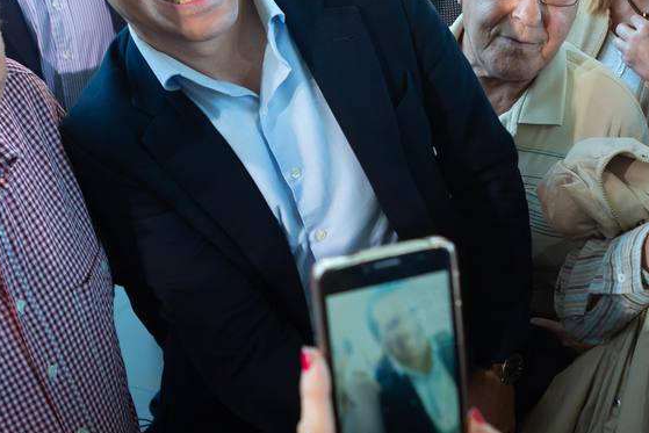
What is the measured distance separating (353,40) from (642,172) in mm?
652

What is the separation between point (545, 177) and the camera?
2.11 m

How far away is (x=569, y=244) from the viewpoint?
205 cm

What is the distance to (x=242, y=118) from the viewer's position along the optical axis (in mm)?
1746

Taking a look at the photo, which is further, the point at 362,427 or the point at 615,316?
the point at 615,316

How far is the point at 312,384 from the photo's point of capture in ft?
2.91

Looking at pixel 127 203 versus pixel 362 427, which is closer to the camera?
pixel 362 427

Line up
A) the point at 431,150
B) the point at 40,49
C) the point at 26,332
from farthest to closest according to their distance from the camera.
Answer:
the point at 40,49 > the point at 431,150 > the point at 26,332

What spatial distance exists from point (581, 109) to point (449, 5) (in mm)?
1275

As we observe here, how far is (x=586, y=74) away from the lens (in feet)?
7.24

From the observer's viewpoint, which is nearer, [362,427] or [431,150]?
[362,427]

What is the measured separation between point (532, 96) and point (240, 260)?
0.93 meters

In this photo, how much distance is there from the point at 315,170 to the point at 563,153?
2.40ft

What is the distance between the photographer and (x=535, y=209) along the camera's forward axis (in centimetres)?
211

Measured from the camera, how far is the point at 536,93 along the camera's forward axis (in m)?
2.17

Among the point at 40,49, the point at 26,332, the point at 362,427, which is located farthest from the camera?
the point at 40,49

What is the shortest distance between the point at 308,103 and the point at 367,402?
3.22ft

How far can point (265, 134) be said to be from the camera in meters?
1.75

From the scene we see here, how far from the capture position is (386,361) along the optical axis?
0.87m

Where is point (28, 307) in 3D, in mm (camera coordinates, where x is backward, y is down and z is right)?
(-1544, 157, -517)

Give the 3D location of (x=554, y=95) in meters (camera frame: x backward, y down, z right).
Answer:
(-2.16, -0.30, 0.58)

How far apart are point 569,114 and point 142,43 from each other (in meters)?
1.07

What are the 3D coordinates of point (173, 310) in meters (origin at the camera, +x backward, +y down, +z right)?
(-1.68, 0.18, -0.29)
